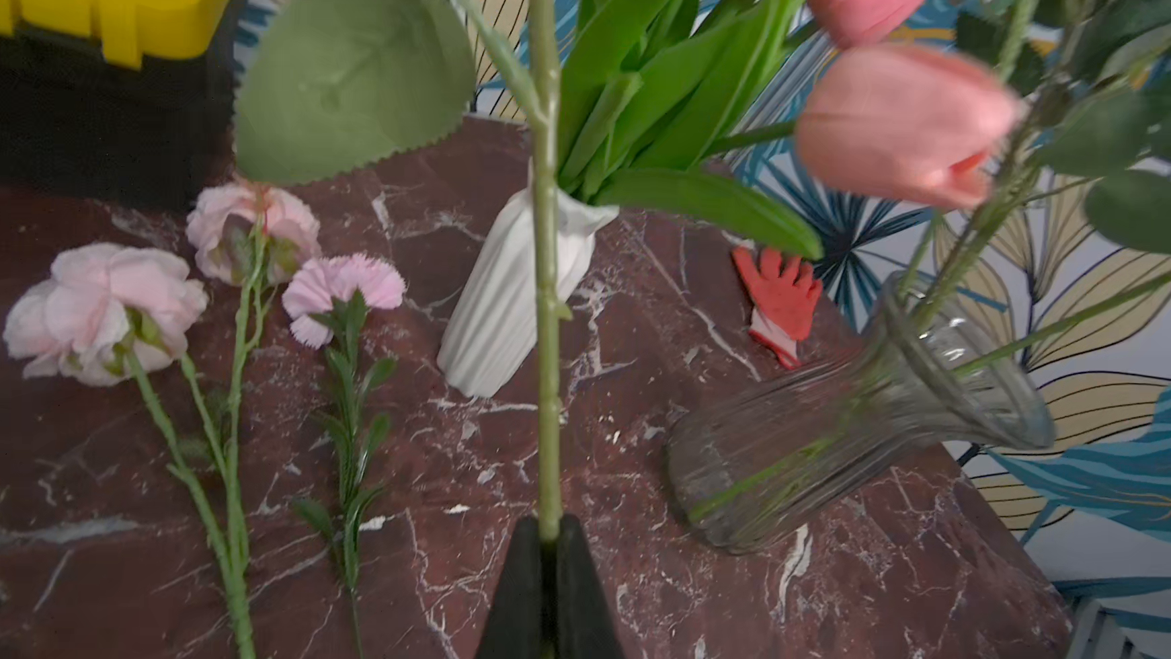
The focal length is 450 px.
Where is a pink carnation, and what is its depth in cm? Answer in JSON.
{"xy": [327, 280], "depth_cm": 29.1}
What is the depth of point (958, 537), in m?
0.492
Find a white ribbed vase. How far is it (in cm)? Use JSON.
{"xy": [488, 341], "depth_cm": 29.0}
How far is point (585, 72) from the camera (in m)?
0.171
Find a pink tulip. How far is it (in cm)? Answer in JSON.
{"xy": [909, 114], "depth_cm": 10.6}
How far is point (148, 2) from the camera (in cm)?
21.5
